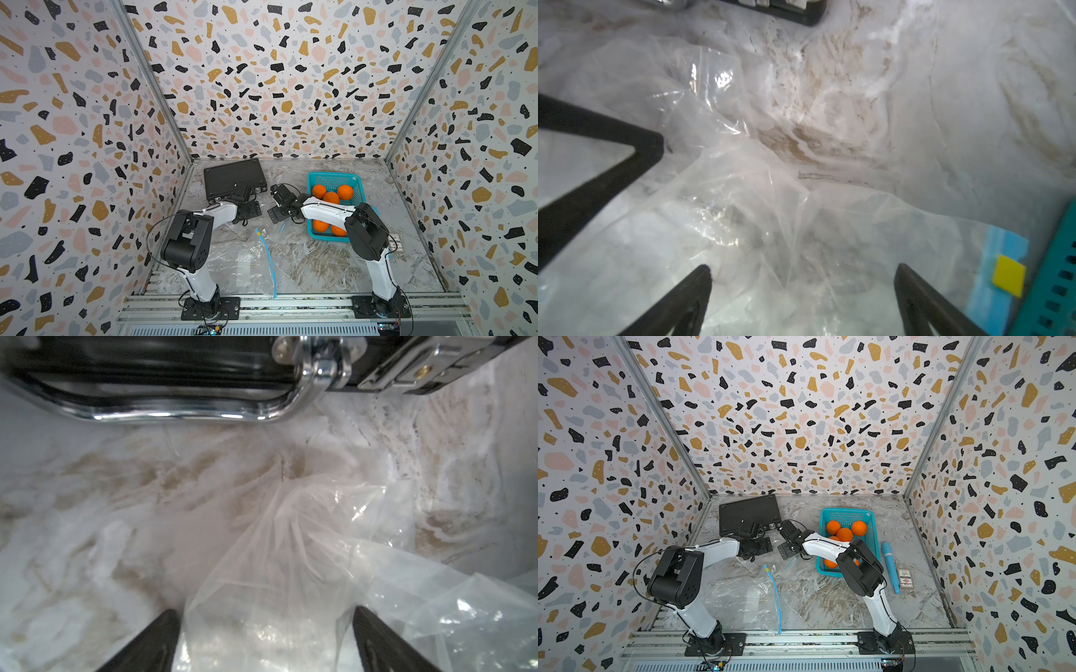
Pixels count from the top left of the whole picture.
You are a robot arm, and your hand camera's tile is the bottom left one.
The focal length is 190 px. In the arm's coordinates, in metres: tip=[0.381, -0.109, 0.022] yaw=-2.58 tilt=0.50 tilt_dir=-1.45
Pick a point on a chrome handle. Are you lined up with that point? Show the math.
Chrome handle: at (175, 411)
Where the gripper would land: (262, 607)
Offset right in the picture ≈ -0.042 m
Offset up in the picture ≈ 0.093 m
Picture right, in the arm's axes = (cos(yaw), sin(yaw)) = (cos(-2.58), sin(-2.58)) = (-0.846, -0.533)
Picture up, in the arm's axes = (-sin(yaw), cos(yaw)) = (0.533, -0.846)
Move = offset right * picture right + offset up * picture up = -0.042 * (-0.846, -0.533) + 0.093 * (0.533, -0.846) = (0.085, -0.056) m
Target = tip + move = (0.381, -0.109) + (0.085, -0.056) = (0.466, -0.165) m
Distance to move = sqrt(0.085^2 + (-0.056)^2) = 0.102 m
Lined up (within 0.02 m)? 0.102 >= 0.02, so no
